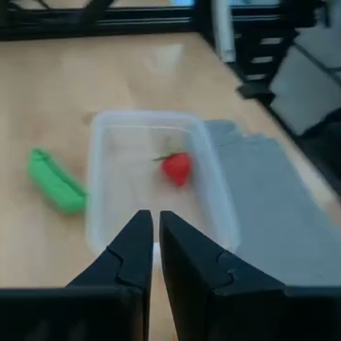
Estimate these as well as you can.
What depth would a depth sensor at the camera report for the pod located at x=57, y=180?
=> Approximately 28.3 centimeters
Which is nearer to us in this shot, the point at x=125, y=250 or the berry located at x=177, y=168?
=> The point at x=125, y=250
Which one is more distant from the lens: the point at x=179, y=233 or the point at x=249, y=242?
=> The point at x=249, y=242
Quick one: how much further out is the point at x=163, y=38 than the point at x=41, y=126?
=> Approximately 20.7 centimeters
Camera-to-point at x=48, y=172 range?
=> Approximately 28.8 centimeters
